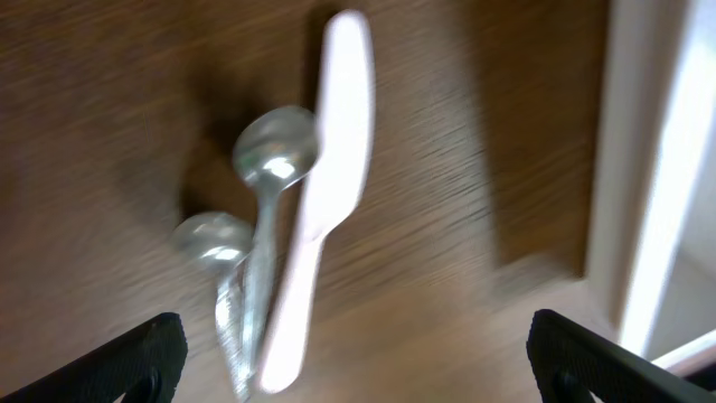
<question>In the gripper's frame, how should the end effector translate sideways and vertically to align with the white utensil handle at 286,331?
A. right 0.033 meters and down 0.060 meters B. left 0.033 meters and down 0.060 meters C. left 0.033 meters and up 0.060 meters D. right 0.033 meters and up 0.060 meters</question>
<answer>B</answer>
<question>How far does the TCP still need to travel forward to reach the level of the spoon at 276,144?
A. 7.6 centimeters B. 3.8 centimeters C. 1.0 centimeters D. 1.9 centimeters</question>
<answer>B</answer>
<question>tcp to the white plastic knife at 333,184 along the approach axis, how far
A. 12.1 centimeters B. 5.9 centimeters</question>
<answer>B</answer>
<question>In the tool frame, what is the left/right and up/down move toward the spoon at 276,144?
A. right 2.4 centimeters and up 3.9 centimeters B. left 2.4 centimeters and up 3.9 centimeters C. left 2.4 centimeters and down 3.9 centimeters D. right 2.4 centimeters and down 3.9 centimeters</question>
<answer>B</answer>
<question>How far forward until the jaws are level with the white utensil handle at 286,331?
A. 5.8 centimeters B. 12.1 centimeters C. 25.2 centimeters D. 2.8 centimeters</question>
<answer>A</answer>
